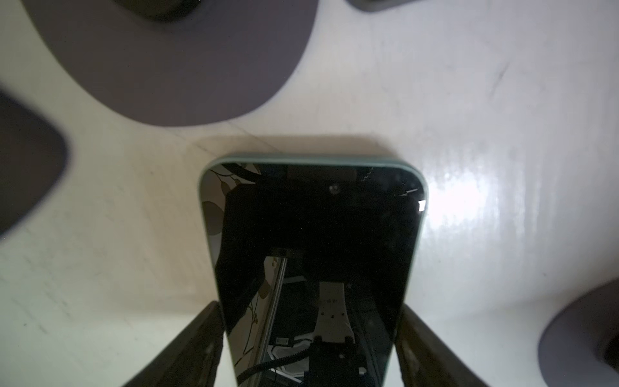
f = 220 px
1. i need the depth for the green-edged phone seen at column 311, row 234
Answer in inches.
2.9 inches.
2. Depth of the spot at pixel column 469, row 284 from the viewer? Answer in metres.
0.090 metres.
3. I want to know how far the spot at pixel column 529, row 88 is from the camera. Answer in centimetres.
6.3 centimetres.
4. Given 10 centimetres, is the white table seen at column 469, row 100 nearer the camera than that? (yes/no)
Yes.
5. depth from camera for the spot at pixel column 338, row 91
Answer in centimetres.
6.5 centimetres.
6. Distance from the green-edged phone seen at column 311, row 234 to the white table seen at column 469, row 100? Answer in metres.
0.063 metres.
